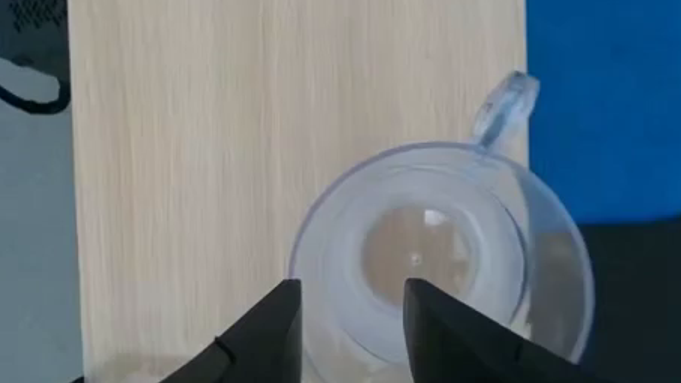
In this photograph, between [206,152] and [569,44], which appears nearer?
[206,152]

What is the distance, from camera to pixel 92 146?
21.0cm

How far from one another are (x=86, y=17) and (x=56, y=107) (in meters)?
1.11

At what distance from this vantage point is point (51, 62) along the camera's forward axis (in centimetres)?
69.9

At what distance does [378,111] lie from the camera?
0.654 ft

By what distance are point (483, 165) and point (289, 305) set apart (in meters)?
0.12

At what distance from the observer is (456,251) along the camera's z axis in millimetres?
191

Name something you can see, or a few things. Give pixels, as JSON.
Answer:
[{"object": "clear glass cup", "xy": [435, 275]}]

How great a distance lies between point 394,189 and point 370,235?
0.02m

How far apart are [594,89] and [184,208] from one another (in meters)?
0.27

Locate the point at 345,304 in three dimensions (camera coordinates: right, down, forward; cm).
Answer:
(0.2, 4.6, 19.5)

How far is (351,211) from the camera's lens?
0.19 m

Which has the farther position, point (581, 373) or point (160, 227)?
point (160, 227)

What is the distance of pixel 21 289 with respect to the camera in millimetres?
1241

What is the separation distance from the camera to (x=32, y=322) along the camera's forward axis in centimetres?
123.8

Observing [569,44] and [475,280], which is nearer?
[475,280]

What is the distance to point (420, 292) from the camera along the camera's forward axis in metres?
0.10

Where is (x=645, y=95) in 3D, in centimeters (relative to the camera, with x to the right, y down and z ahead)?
(19.6, -6.1, 32.8)
